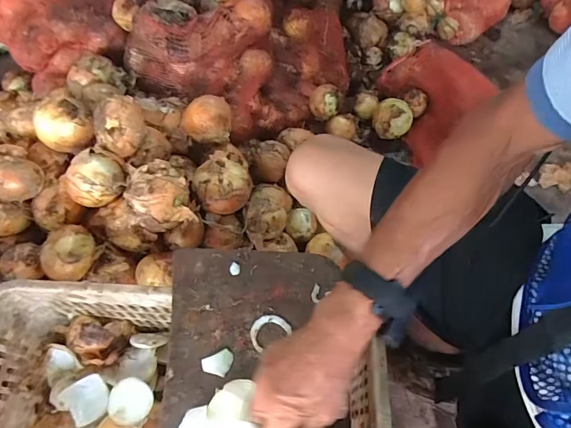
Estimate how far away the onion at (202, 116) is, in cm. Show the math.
Endpoints: (180, 119), (232, 119)
Physical span ≈ 10.0 cm
Apparent span = 232 − 180 = 52 px
Focal length ≈ 390 px
Distance = focal length × physical span / apparent span = 390 × 10.0 / 52 = 75.0 cm
